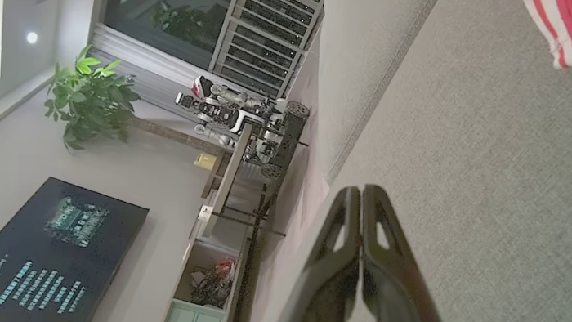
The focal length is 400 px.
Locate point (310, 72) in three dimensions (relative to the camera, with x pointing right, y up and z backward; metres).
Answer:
(0.252, 0.909, -4.157)

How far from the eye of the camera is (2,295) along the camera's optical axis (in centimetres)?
249.7

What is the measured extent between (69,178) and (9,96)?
109.2 cm

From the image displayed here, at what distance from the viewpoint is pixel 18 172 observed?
10.797ft

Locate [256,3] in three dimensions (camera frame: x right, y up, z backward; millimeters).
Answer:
(-289, 1588, -4177)

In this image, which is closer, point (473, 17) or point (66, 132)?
point (473, 17)

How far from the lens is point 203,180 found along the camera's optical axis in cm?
388.7

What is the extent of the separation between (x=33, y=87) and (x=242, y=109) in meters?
2.058

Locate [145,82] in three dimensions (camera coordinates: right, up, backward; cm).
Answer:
(-142.0, 80.6, -445.8)

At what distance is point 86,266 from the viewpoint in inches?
110.49

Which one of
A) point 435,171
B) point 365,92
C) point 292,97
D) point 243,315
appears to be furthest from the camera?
point 292,97

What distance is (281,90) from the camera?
468.5 centimetres

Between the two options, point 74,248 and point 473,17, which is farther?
point 74,248

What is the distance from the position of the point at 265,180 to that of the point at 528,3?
12.783ft

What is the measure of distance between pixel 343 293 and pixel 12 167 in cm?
380.5

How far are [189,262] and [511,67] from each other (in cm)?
301.8

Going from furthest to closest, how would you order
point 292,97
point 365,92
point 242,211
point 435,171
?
point 292,97, point 242,211, point 365,92, point 435,171

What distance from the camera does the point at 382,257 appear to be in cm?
7.6

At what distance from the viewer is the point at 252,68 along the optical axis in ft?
15.001

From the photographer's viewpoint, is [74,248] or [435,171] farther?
[74,248]

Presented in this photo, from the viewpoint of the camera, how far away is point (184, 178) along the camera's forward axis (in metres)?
3.823

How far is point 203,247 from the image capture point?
297.1 cm

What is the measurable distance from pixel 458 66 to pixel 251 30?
427.9 cm
